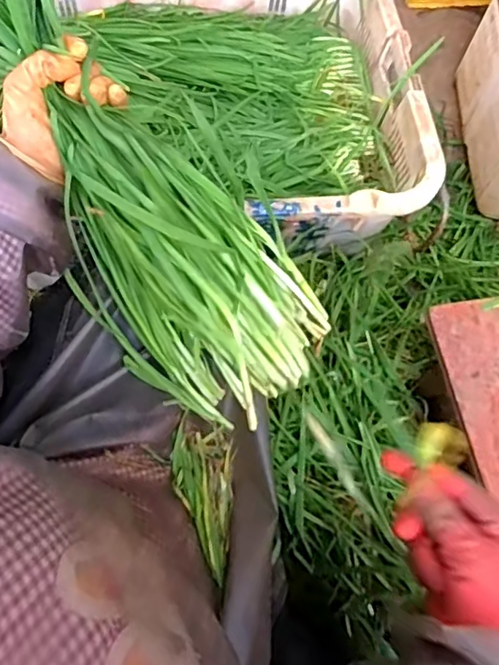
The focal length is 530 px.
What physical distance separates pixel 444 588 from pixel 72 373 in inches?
11.98

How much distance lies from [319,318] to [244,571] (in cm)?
21.6

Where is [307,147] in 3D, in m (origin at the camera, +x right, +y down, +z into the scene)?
(0.079, -0.252, 0.696)

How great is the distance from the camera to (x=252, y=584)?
0.498 m

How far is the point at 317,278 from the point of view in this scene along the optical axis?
2.702 feet

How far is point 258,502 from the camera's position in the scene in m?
0.529

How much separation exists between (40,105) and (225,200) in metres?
0.166

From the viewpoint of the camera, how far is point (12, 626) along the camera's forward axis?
247 millimetres

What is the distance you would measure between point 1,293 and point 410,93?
1.993 feet

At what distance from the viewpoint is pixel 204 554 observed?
518 millimetres

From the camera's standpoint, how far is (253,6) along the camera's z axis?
2.747ft

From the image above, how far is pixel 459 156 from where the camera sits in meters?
1.182

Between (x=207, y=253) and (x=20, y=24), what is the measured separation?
0.228 metres

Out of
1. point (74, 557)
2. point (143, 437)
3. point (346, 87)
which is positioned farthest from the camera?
point (346, 87)

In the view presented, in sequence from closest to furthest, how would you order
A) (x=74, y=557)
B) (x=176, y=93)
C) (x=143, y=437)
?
(x=74, y=557) → (x=143, y=437) → (x=176, y=93)

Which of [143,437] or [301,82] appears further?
[301,82]

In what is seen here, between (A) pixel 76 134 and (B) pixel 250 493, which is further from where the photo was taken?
(B) pixel 250 493

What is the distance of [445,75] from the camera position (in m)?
1.215

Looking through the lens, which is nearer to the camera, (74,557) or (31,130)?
(74,557)

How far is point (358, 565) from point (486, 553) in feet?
1.141

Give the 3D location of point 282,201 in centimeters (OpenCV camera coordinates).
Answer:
(3.9, -16.6, 64.8)

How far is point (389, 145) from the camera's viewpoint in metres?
0.789

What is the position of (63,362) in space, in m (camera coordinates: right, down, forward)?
(-0.160, 0.022, 0.453)
